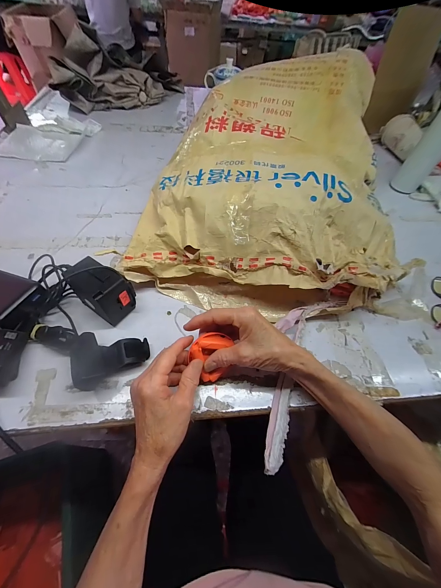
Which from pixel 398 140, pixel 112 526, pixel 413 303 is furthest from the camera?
pixel 398 140

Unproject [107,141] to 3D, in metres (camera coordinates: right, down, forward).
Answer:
(-0.329, -0.444, 0.673)

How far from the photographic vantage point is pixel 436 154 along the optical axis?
0.544 m

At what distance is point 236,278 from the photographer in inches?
14.14

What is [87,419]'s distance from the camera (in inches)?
10.86

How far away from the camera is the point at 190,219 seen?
14.12 inches

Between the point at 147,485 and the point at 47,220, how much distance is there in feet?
1.648

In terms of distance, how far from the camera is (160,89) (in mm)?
847

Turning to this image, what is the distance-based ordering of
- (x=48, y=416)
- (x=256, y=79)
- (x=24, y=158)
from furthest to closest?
(x=24, y=158) → (x=256, y=79) → (x=48, y=416)

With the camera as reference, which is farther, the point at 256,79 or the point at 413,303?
the point at 256,79

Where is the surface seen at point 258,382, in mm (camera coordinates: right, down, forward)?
(52, 120, 313)

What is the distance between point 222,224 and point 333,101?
0.413 m

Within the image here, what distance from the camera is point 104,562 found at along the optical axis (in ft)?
0.701

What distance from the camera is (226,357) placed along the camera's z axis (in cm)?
28.0

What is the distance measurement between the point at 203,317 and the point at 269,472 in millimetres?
182

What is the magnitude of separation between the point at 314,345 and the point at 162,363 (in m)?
0.229

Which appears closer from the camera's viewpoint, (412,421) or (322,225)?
(322,225)

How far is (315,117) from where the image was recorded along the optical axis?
1.625ft

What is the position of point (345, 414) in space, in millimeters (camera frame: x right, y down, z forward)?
(145, 140, 269)

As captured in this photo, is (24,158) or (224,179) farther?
(24,158)

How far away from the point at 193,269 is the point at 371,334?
0.304 m

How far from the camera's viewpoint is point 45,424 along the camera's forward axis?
0.271m

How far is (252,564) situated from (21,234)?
742mm
